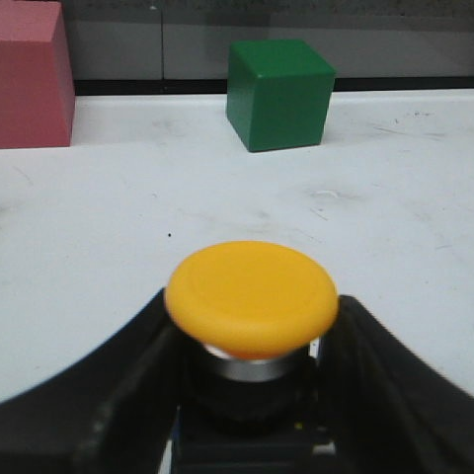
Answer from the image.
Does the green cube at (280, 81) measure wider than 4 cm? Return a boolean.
true
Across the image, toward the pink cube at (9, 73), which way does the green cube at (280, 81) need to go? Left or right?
left
